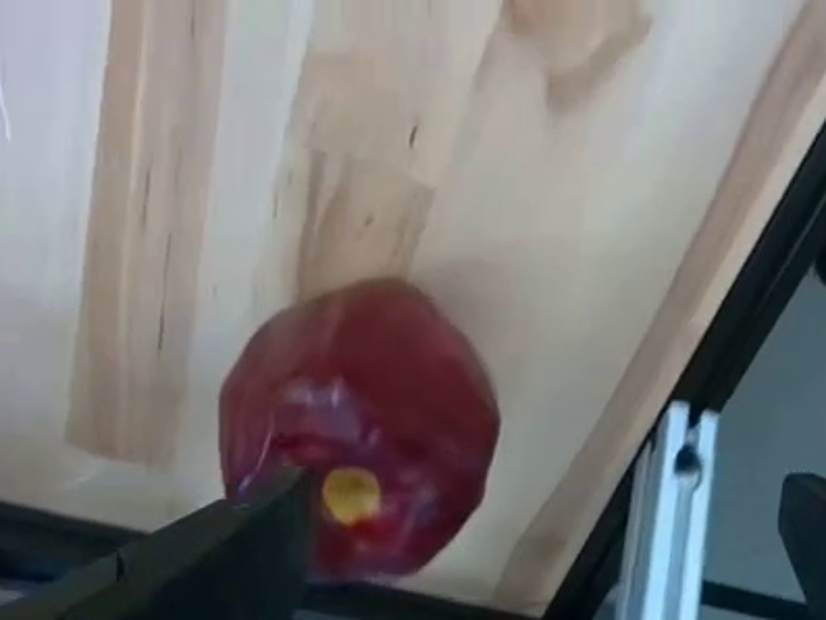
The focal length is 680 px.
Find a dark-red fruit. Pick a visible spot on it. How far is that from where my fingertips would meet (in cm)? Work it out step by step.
Where the fingertips would meet: pixel (551, 498), depth: about 11.0 cm
Dark-red fruit: pixel (363, 425), depth: about 14.6 cm
Forward = object depth - fingertip depth = 14.6 - 11.0 = 3.6 cm
Right of the fingertips: about -3.7 cm
Down from the fingertips: about -0.9 cm
Straight-line distance = sqrt(forward^2 + right^2 + down^2) = sqrt(3.6^2 + (-3.7)^2 + (-0.9)^2) = 5.2 cm
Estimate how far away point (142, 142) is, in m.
0.179
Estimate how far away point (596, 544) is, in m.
0.258
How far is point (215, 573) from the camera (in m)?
0.076
